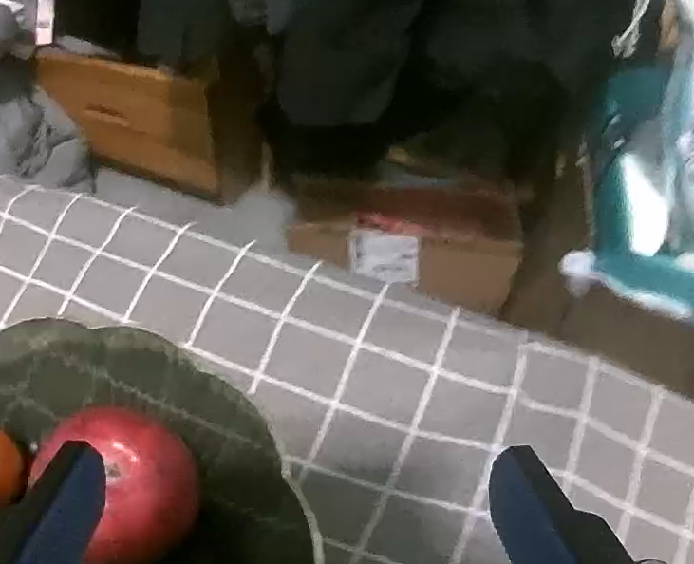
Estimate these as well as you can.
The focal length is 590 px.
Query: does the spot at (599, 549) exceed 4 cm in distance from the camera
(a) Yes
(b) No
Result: a
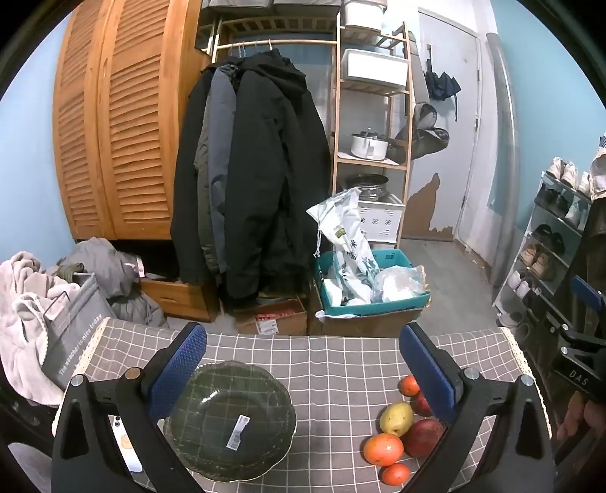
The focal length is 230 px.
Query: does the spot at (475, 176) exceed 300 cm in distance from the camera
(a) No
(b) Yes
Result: a
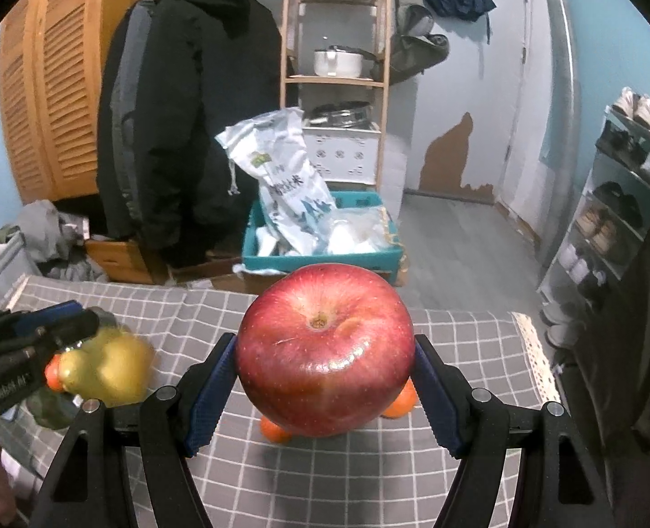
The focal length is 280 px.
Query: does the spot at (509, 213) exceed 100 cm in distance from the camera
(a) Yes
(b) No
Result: a
